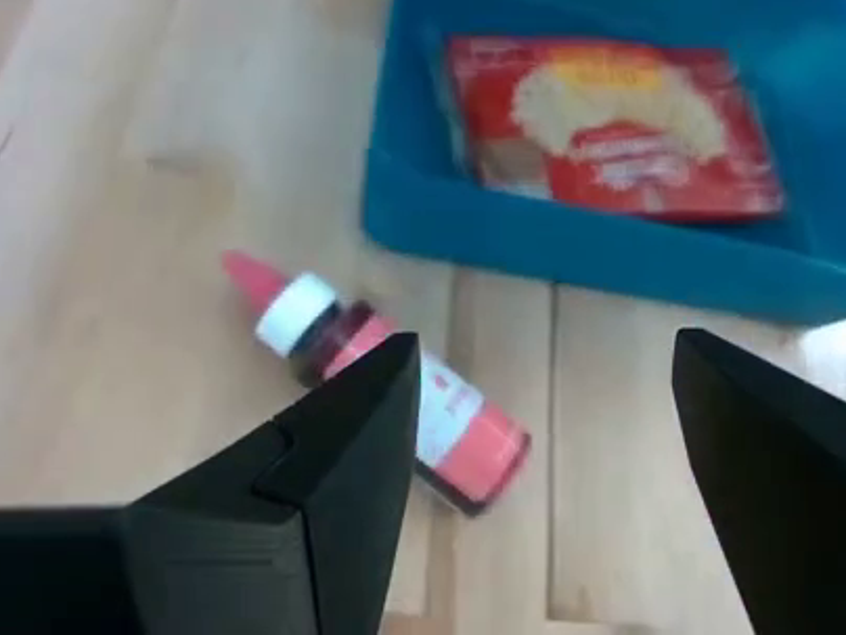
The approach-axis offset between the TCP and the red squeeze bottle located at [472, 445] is 8.4 centimetres.
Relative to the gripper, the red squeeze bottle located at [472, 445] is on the left.
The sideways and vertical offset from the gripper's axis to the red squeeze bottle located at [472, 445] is 2.0 centimetres left and 7.7 centimetres down.
